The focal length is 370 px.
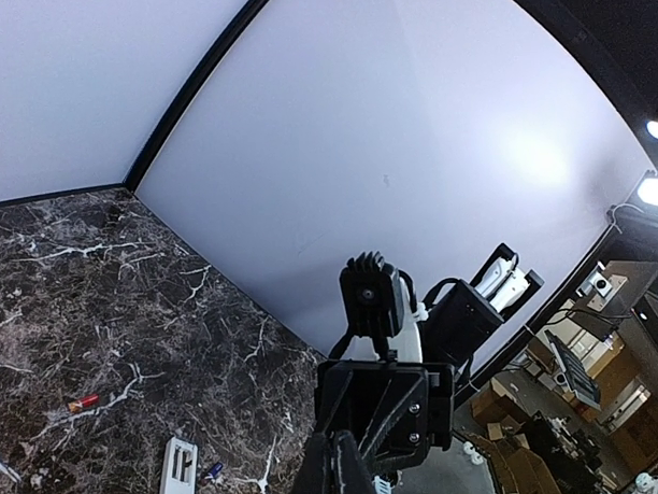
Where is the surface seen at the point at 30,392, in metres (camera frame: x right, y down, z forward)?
(-0.327, 0.158, 0.290)

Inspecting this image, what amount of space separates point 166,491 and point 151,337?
254 mm

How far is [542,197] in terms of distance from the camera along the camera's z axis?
0.756 metres

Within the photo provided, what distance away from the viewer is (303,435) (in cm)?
56.0

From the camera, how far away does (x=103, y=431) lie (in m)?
0.328

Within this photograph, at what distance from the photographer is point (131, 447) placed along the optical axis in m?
0.339

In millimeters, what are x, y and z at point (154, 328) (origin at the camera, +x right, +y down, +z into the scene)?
(-274, 128, 526)

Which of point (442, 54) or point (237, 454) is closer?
point (237, 454)

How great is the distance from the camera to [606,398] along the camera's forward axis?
4437 mm

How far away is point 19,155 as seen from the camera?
0.450m

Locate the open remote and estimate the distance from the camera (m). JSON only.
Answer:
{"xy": [180, 471], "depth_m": 0.341}

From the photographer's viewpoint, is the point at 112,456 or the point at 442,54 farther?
the point at 442,54

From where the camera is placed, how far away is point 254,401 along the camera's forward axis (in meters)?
0.553

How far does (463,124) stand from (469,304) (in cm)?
58.4

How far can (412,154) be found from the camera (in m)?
0.780

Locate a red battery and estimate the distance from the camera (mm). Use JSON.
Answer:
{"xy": [82, 403], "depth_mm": 330}

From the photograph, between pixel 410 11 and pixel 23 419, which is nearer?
pixel 23 419

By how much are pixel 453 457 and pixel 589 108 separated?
0.925 metres

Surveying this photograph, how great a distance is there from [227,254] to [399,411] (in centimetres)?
74.8
